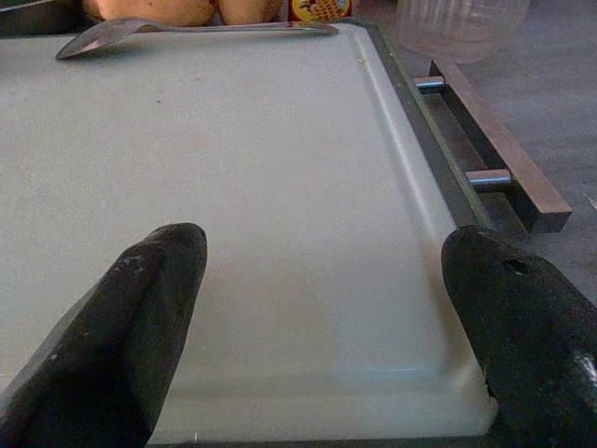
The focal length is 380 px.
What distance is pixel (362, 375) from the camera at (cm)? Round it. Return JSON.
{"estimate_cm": 9}

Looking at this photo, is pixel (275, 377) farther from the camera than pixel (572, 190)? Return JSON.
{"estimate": false}

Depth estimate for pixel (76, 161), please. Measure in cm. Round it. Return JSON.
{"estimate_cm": 16}

